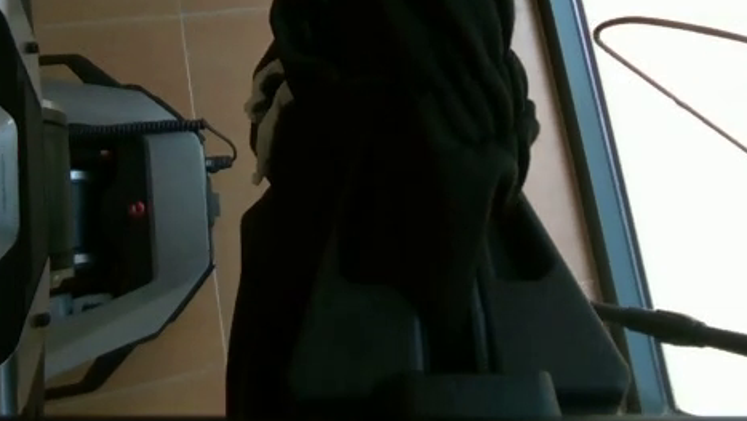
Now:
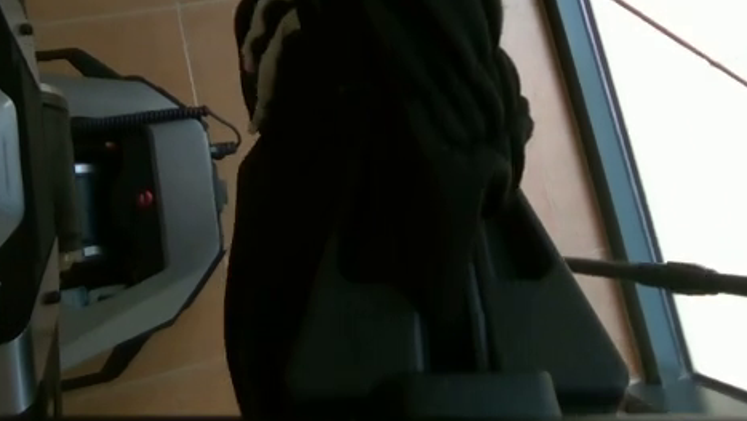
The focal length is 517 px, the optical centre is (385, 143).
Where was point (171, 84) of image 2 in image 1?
[170, 94]
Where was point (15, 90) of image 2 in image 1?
[17, 108]
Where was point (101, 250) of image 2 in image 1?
[89, 258]
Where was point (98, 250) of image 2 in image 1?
[86, 258]
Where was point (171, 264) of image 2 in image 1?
[160, 277]
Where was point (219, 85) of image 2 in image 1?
[218, 99]
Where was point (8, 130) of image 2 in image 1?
[8, 149]
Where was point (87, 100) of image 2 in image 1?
[85, 107]
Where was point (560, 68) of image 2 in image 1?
[557, 96]
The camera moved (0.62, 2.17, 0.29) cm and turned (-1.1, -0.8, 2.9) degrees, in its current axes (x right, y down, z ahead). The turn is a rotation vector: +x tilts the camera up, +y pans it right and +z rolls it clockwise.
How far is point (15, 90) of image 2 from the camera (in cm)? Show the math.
In image 1: (17, 108)
Lens distortion: too large to triangulate
Estimated depth ≈ 40.3 cm
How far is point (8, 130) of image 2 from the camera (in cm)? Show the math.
In image 1: (8, 149)
Lens distortion: too large to triangulate
Estimated depth ≈ 39.3 cm
